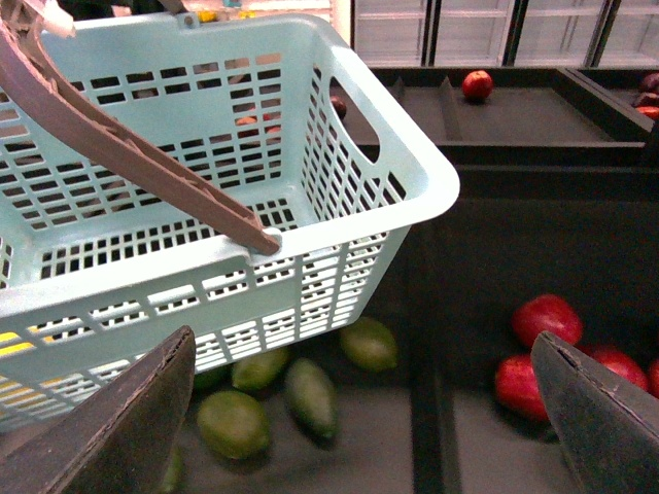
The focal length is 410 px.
How far is it, along the gripper's heading, from the fingertips to the lemon @ (232,421)? No need to be exact.
18 cm
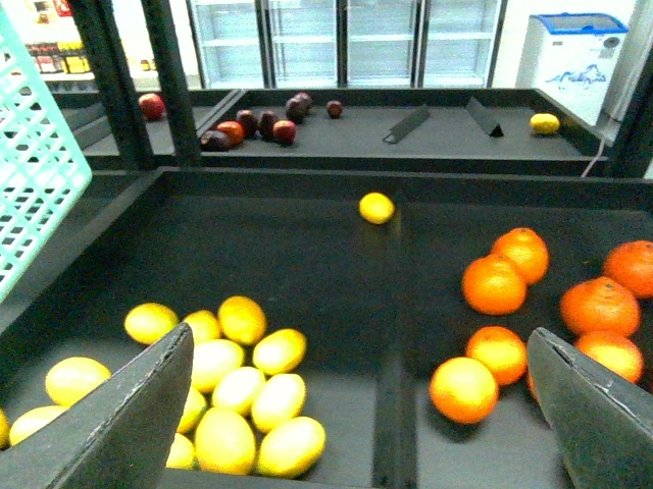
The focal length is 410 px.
How far is it, along the gripper's heading, from the fingertips to the lemon @ (216,455)? No need to be exact.
18 cm
